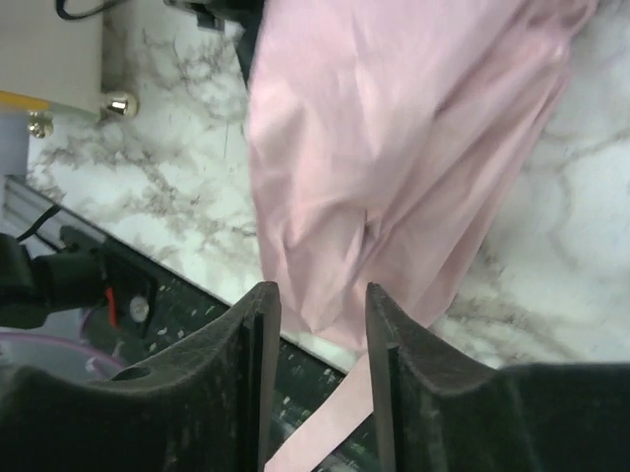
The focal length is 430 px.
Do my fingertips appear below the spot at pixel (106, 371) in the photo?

no

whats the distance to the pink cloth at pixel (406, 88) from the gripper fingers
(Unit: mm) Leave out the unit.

78

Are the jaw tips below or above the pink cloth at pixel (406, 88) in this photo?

below

